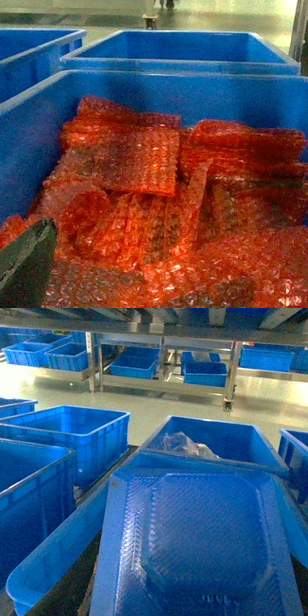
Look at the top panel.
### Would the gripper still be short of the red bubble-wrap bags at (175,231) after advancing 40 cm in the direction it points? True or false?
False.

